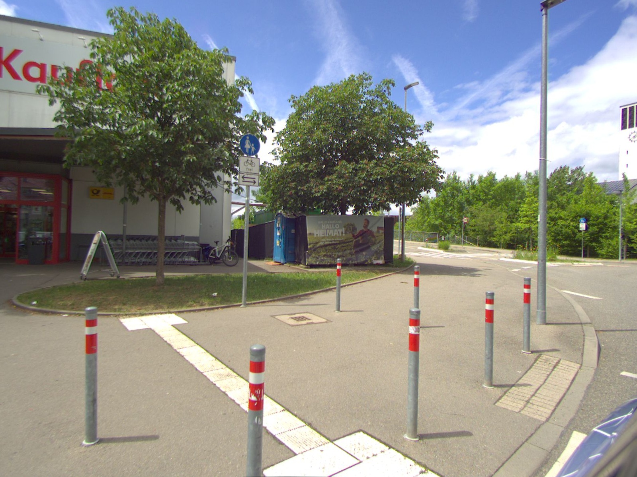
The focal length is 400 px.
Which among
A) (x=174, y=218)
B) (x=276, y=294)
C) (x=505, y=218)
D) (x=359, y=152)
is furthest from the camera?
(x=505, y=218)

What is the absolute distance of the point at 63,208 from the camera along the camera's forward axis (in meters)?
17.2

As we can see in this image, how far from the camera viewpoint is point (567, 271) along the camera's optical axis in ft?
61.0

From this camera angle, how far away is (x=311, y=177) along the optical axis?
15699 millimetres

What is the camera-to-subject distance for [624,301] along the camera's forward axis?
32.7 ft

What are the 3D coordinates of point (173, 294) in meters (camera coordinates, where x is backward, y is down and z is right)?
(-8.46, 1.19, -3.18)

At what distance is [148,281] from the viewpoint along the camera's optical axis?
34.1 feet

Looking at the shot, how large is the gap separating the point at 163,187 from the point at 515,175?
48.7 m

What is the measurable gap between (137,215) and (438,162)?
549 inches

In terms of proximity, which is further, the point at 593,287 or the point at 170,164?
the point at 593,287

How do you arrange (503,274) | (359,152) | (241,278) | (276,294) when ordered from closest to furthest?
(276,294) → (241,278) → (503,274) → (359,152)

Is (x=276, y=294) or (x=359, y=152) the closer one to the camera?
(x=276, y=294)

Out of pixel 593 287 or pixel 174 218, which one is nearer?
pixel 593 287

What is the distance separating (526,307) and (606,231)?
3252 cm

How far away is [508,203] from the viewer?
46.3m

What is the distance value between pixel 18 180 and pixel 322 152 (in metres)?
12.5

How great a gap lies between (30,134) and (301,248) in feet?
34.2

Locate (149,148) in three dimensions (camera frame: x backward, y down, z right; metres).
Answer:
(-8.52, -1.93, -3.76)

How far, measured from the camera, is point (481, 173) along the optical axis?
49.6 m

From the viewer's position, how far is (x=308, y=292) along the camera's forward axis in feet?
28.9

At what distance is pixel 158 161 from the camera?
8.40m

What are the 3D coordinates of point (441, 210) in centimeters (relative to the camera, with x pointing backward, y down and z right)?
(-5059, -341, 1524)

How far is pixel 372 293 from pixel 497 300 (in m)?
2.57
